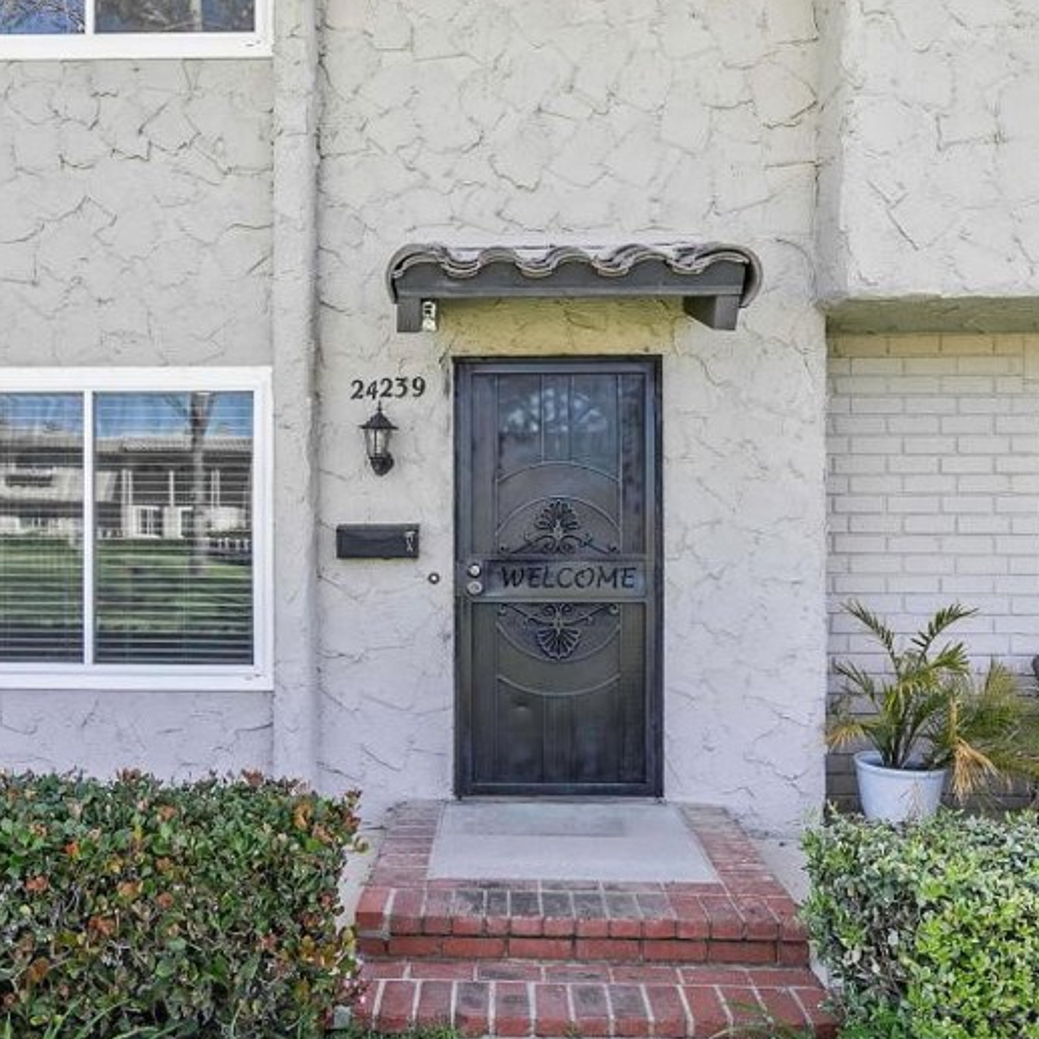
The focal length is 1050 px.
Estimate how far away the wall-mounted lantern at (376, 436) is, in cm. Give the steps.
Edges: (375, 406), (389, 473)
Actual span: about 37.1 cm
Apparent span = sqrt((389 - 375)^2 + (473 - 406)^2) = 68 px
Depth = focal length * actual span / apparent span = 1050 * 37.1 / 68 = 572.9 cm
